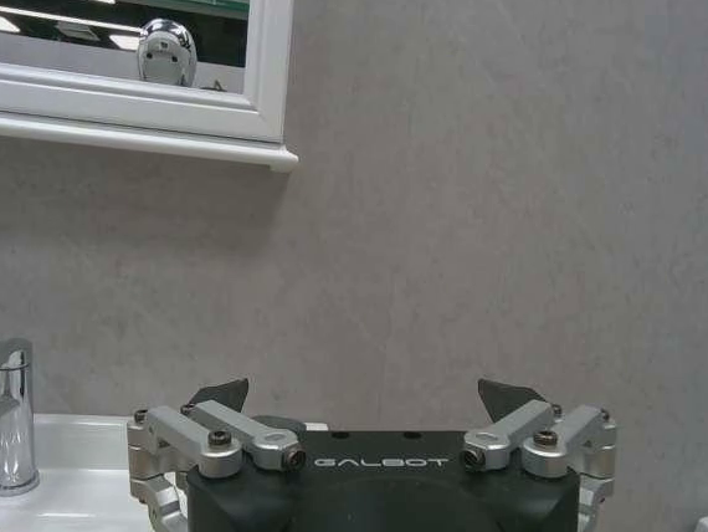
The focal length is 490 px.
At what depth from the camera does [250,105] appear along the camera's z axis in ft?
1.75

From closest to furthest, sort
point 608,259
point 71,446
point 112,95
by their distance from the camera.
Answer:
point 112,95 → point 71,446 → point 608,259

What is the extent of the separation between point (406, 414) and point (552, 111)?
0.49 metres

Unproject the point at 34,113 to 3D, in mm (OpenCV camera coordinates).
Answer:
(-339, -162, 501)

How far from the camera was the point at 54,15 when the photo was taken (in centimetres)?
54.1

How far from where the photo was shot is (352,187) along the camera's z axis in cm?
66.9

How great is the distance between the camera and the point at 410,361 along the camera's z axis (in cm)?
72.0

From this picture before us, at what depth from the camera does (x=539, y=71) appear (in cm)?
69.1

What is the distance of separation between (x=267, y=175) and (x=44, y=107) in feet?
0.86

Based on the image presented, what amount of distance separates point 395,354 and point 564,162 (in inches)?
14.84

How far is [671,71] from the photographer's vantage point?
727 millimetres

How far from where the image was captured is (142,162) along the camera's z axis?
61.7cm

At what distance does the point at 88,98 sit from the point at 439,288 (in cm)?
50.2

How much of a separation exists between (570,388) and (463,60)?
0.53 metres

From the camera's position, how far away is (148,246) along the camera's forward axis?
0.63 m

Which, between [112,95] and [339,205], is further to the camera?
[339,205]

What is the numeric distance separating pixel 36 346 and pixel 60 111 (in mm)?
319

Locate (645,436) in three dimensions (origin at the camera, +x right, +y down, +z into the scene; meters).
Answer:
(0.493, 0.290, 0.816)

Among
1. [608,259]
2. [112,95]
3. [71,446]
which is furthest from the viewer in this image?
[608,259]

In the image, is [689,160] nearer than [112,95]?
No

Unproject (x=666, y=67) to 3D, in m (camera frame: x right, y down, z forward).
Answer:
(0.462, -0.293, 0.725)

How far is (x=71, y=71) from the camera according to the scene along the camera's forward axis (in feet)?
1.80
